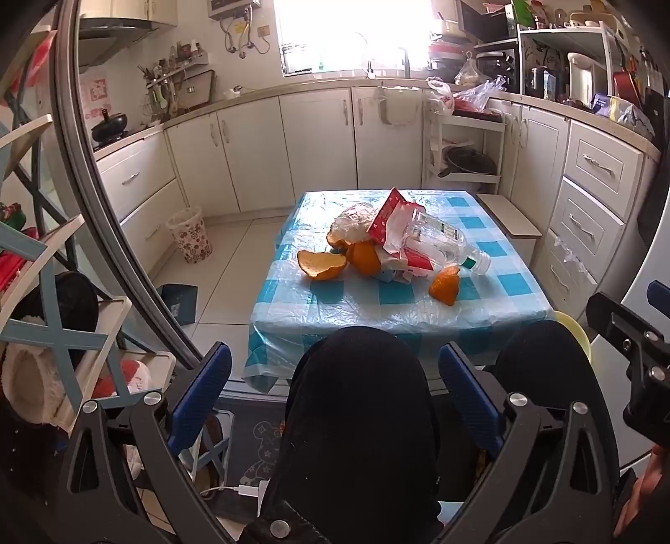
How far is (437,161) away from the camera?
42.14 inches

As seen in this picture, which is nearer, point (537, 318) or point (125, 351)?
point (537, 318)

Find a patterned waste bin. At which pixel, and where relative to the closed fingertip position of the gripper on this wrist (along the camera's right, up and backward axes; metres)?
[189,234], offset (-0.733, 0.225, -1.029)

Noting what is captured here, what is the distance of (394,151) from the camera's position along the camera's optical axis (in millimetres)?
1227

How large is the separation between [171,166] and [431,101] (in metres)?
1.491

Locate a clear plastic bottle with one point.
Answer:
(443,247)

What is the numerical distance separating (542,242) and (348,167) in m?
1.021

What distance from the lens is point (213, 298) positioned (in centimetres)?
104.2

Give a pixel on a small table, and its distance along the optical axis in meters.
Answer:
[494,309], 0.331 meters

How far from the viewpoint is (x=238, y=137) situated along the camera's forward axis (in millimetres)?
1204

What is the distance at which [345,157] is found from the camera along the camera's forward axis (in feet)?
4.170

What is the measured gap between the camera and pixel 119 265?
15.43 inches

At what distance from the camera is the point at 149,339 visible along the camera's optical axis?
0.469 metres

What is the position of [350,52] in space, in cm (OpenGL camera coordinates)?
(11.3, 150.3, -129.0)

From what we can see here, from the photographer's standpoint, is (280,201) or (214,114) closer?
(214,114)

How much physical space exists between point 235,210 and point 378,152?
0.921 m

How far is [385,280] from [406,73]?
1.607 metres

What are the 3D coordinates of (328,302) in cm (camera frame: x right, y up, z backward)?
(-0.8, -4.6, -38.4)

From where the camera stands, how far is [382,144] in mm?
1206

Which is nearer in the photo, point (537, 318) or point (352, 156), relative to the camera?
point (537, 318)

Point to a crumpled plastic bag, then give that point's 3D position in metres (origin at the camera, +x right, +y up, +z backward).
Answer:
[356,221], at (0.037, 0.081, -0.414)
